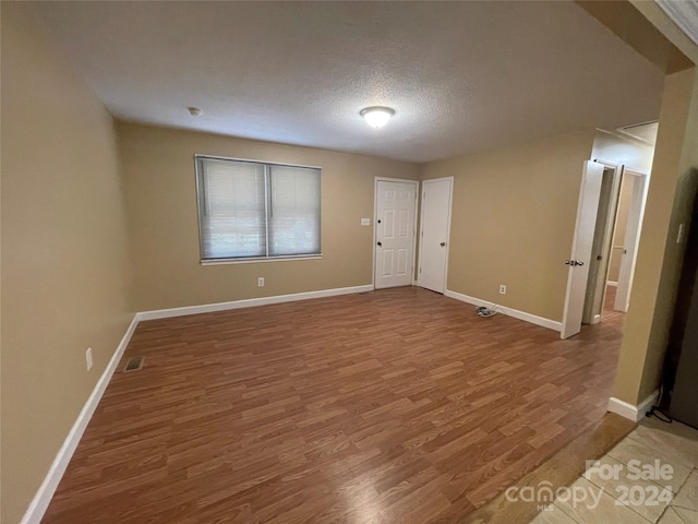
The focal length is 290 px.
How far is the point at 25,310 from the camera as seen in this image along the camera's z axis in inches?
50.8

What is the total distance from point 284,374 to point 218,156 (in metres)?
2.96

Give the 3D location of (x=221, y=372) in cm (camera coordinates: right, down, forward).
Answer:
(-112, 98, 255)

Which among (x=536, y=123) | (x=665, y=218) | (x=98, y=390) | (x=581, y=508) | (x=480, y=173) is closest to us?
(x=581, y=508)

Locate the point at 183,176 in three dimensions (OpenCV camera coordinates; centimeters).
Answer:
(-212, -110, 370)

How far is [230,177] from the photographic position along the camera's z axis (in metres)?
3.98

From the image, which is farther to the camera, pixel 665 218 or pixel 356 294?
pixel 356 294

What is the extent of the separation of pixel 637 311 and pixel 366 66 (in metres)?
2.43

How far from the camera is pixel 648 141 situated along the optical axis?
3.67 metres

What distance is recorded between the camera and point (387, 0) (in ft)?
4.48

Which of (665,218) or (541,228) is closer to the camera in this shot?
(665,218)

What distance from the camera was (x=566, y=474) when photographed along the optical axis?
1.56m

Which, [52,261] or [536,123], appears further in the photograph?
[536,123]

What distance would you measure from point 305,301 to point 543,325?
3306 millimetres

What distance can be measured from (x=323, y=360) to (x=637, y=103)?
11.6ft

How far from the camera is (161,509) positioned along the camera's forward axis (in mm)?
1350

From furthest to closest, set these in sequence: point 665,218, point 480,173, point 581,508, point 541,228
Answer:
point 480,173 → point 541,228 → point 665,218 → point 581,508

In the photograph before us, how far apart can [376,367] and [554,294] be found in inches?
98.4

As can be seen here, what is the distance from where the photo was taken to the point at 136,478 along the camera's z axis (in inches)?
59.3

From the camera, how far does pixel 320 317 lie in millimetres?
3939

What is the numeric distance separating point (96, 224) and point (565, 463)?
3.57 metres

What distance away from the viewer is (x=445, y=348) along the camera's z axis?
3047 mm

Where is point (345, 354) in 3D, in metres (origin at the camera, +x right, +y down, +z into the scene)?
(-0.04, 0.93, 2.91)
